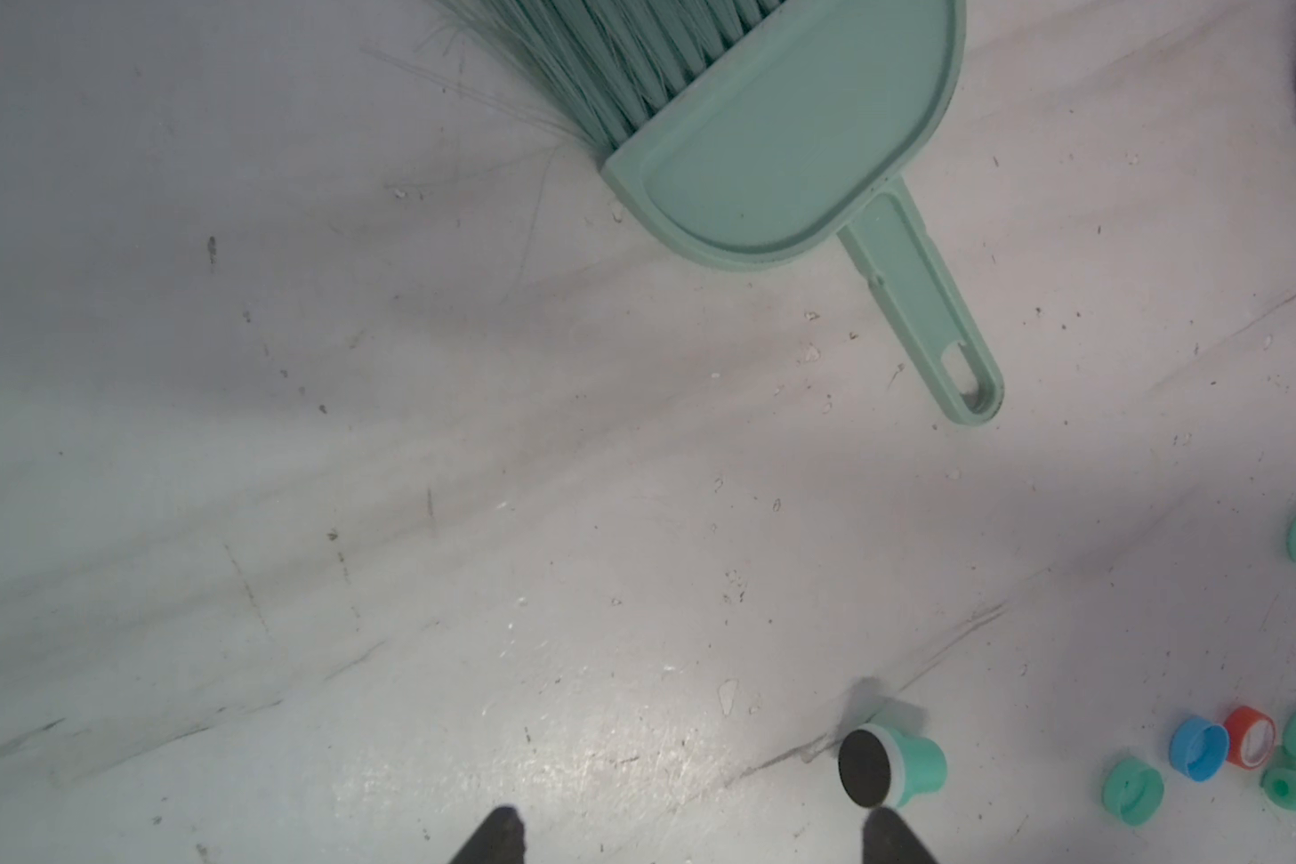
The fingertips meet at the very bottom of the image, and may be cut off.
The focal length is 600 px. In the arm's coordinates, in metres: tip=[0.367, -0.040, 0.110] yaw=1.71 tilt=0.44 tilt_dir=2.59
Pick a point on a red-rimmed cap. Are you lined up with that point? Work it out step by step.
Red-rimmed cap: at (1251, 730)
Spot straight below the gripper: (613, 638)
Error right in the picture ≈ 0.294 m
Error up in the picture ≈ -0.072 m
Picture right, in the arm's axes = (cos(yaw), sin(yaw)) = (cos(1.71), sin(1.71)) = (-0.139, 0.990)
Picture up, in the arm's axes = (-sin(yaw), cos(yaw)) = (-0.990, -0.139)
Move = error right * picture right + error up * picture up = 0.294 * (-0.139, 0.990) + (-0.072) * (-0.990, -0.139) = (0.030, 0.301) m
Target = tip + move = (0.367, -0.040) + (0.030, 0.301) = (0.397, 0.261) m
Distance to move = sqrt(0.030^2 + 0.301^2) = 0.302 m
Lined up (within 0.02 m)? 0.302 >= 0.02, so no
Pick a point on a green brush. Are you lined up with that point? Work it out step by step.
Green brush: at (753, 97)
Spot straight below the gripper: (613, 638)
Error right in the picture ≈ 0.038 m
Error up in the picture ≈ 0.143 m
Picture right, in the arm's axes = (cos(yaw), sin(yaw)) = (cos(1.71), sin(1.71)) = (-0.139, 0.990)
Picture up, in the arm's axes = (-sin(yaw), cos(yaw)) = (-0.990, -0.139)
Move = error right * picture right + error up * picture up = 0.038 * (-0.139, 0.990) + 0.143 * (-0.990, -0.139) = (-0.147, 0.018) m
Target = tip + move = (0.367, -0.040) + (-0.147, 0.018) = (0.220, -0.022) m
Distance to move = sqrt((-0.147)^2 + 0.018^2) = 0.148 m
Lined up (within 0.02 m)? 0.148 >= 0.02, so no
